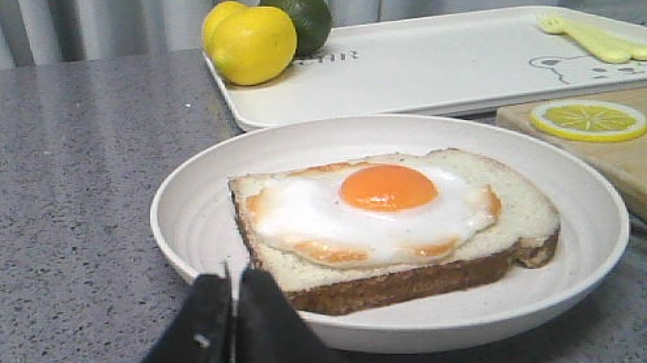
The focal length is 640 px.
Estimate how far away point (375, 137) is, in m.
0.371
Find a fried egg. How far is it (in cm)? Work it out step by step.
Position in the image: (381, 213)
Endpoints: (250, 215), (497, 215)
Size in pixels = 497 - 250 = 247 px
Actual size ≈ 10.3 cm
Distance = focal length · actual size / size in pixels = 640 · 10.3 / 247 = 26.7 cm
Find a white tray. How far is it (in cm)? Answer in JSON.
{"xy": [462, 63], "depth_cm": 55.6}
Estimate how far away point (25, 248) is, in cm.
32.1
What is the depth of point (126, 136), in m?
0.460
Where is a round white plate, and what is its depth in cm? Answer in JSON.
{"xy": [192, 213], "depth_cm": 31.3}
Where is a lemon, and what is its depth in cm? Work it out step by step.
Position in the image: (252, 42)
Endpoints: (209, 45), (296, 45)
Size in pixels = 296 - 209 = 87 px
Actual size ≈ 7.3 cm
Distance = focal length · actual size / size in pixels = 640 · 7.3 / 87 = 53.7 cm
